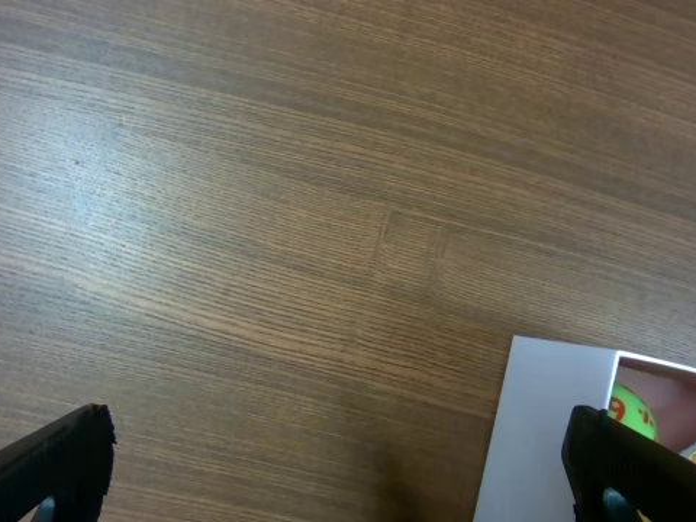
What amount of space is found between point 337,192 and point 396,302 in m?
0.074

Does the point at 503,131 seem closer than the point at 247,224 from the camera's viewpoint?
No

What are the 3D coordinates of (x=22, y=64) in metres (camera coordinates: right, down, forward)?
(-0.191, -0.115, 0.271)

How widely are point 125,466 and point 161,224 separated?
0.134 metres

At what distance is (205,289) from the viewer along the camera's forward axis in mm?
267

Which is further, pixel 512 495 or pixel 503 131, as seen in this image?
pixel 503 131

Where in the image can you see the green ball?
(632, 415)

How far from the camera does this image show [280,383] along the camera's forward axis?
0.266 m

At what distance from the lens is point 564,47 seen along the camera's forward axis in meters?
0.309

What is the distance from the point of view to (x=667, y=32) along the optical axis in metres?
0.319

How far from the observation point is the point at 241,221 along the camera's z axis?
27.4 cm

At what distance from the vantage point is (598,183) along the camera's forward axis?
0.989 ft

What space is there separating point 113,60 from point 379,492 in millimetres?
296

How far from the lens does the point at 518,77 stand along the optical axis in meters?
0.303

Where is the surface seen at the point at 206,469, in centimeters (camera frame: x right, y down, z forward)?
(-7.8, 11.5, 25.7)

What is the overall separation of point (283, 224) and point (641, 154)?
0.776 ft

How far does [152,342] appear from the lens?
0.855ft

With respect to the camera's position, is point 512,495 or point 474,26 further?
point 474,26
